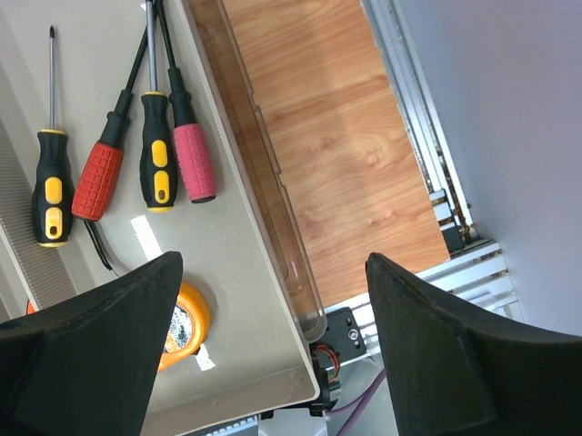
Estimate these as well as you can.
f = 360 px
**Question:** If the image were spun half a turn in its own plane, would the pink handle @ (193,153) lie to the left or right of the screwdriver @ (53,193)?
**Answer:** left

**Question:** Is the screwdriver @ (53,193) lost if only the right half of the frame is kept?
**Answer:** yes

